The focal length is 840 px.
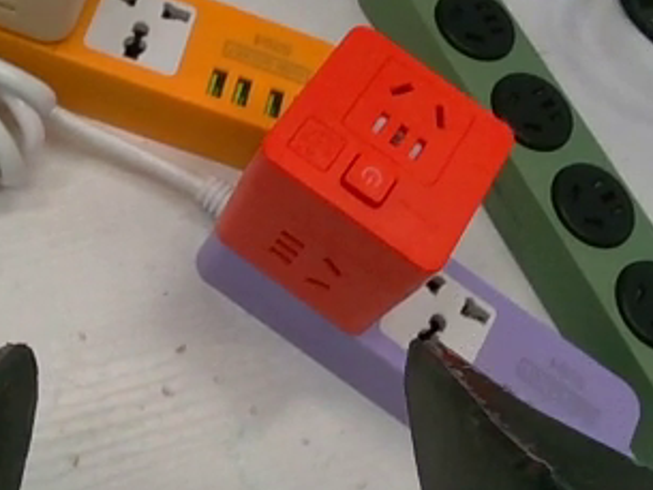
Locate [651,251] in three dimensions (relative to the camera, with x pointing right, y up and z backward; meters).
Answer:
(0.126, -0.002, -0.333)

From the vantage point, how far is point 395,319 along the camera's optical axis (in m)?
0.279

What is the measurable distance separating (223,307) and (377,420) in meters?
0.067

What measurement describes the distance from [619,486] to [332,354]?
202 millimetres

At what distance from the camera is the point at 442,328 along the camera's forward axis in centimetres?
28.6

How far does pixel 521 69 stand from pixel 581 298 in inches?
3.89

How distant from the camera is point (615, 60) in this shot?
417 mm

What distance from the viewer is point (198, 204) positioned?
0.304m

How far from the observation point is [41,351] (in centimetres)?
26.3

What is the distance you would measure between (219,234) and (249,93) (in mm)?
60

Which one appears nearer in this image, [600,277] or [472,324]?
[472,324]

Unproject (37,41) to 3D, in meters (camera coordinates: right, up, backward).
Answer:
(-0.097, 0.068, -0.273)

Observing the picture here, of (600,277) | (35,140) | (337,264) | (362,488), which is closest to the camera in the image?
(337,264)

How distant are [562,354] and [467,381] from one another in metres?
0.185

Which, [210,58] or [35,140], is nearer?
[35,140]

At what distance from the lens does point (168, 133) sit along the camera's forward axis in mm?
303

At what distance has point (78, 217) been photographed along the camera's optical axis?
0.936 ft

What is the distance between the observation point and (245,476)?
27.0cm

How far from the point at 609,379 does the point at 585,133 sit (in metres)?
0.105

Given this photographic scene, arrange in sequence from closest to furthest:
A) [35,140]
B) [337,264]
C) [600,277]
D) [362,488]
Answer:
[337,264]
[35,140]
[362,488]
[600,277]

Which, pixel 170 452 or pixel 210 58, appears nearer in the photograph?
pixel 170 452

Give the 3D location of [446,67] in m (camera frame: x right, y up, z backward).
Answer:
(0.048, 0.072, -0.342)

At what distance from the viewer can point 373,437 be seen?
0.291 metres
